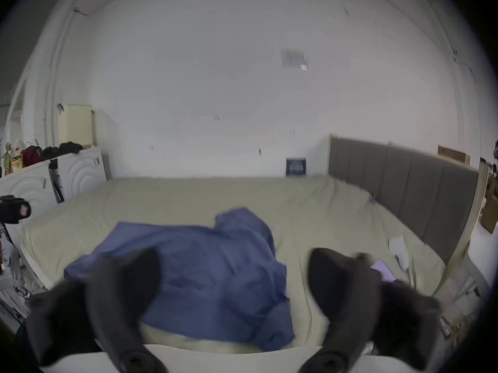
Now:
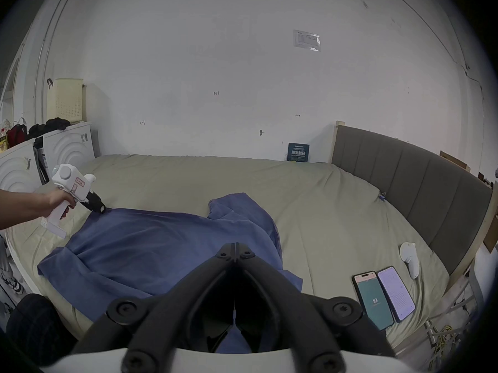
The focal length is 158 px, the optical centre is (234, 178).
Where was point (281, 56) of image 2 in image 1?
[272, 78]
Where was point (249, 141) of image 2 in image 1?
[250, 160]
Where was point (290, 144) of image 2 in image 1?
[288, 160]
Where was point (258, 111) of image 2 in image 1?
[255, 132]
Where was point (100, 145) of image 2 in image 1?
[111, 169]
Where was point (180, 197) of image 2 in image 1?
[189, 213]
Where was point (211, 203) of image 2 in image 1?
[217, 217]
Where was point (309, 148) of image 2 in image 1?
[306, 162]
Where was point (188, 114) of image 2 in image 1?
[192, 138]
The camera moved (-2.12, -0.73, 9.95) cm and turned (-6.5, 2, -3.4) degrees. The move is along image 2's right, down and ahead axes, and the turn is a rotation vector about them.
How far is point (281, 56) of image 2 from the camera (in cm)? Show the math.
In image 1: (272, 78)
Lens distortion: too large to triangulate
Depth by eye ≈ 91.4 cm
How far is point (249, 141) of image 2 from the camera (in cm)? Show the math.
In image 1: (250, 160)
Lens distortion: small
Corrected for the turn = (250, 160) rotated by (6.5, -2, 3.4) degrees = (246, 142)
Parallax in x = 246 − 249 = -3 px, too small to triangulate
Depth by eye ≈ 118.6 cm
